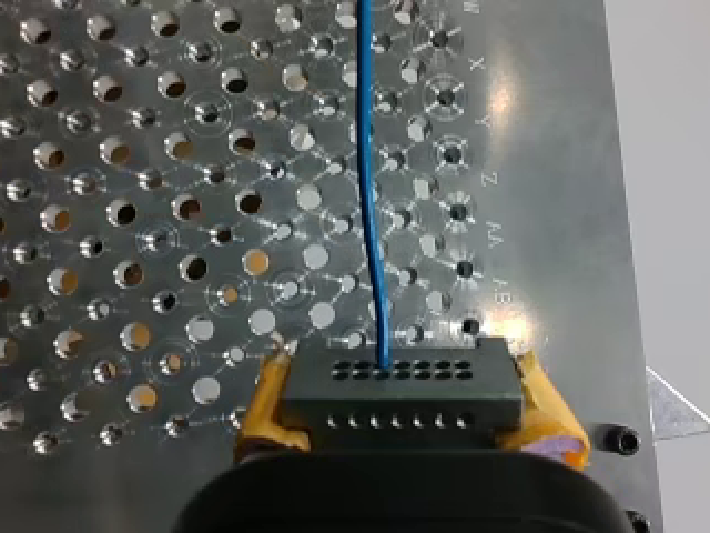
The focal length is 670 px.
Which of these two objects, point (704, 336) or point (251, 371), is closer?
point (251, 371)

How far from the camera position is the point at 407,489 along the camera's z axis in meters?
0.076

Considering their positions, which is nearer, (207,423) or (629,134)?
(207,423)

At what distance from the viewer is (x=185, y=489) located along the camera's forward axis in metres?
0.218

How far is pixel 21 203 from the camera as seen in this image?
0.218m

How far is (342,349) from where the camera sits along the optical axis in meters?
0.128

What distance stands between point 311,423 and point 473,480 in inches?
1.64

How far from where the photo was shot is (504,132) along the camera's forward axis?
0.233 m

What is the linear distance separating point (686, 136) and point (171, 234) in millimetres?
195

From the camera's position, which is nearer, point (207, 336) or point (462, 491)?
point (462, 491)

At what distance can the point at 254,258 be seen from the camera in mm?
223

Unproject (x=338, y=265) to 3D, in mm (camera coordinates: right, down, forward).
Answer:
(-6, 0, 225)

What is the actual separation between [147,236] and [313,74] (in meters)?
0.077

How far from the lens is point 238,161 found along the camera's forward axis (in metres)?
0.225

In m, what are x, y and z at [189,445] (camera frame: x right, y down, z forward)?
(-0.053, 0.058, 0.218)

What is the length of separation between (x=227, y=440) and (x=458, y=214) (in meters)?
0.108

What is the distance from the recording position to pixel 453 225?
0.230m
